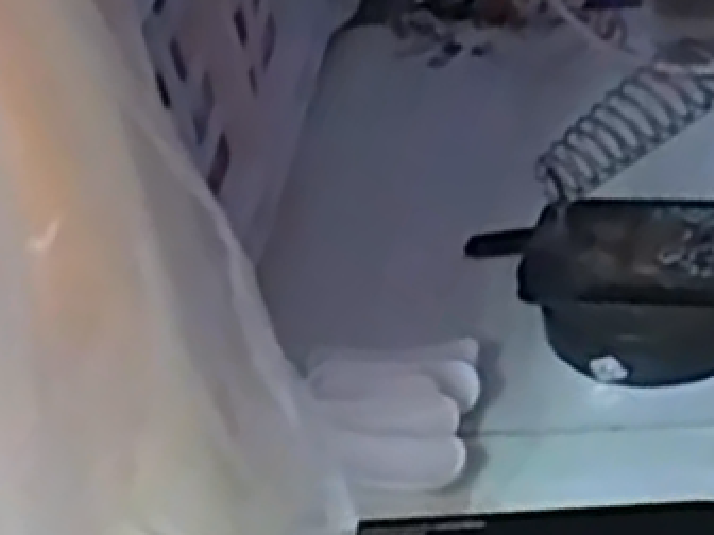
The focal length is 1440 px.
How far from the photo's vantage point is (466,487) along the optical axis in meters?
0.540

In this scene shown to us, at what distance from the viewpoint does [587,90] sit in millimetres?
784

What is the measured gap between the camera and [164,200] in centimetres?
47.1

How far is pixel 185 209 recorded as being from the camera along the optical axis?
0.474 meters

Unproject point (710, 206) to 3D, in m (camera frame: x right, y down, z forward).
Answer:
(0.152, -0.026, 0.612)

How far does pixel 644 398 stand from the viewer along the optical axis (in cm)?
56.3

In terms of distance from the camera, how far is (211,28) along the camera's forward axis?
633 mm

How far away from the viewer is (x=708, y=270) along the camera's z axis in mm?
567

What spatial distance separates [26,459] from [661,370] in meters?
0.253

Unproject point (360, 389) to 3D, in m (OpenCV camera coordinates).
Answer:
(0.002, 0.049, 0.583)

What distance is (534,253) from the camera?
1.985 ft

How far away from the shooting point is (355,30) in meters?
0.898

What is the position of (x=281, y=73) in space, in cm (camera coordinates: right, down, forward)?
(-3.7, -9.9, 75.3)
